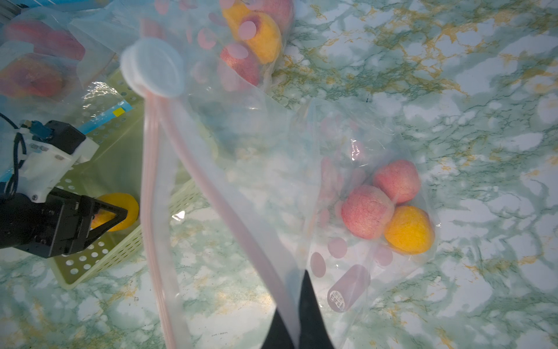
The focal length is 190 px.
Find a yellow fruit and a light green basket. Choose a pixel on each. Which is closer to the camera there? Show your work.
Yellow fruit: at (409, 231), depth ~ 25.3 cm
Light green basket: at (94, 178), depth ~ 37.8 cm
Comparison: 25.3 < 37.8
Closer: yellow fruit
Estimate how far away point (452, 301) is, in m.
0.289
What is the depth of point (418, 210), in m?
0.261
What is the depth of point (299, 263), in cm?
28.1
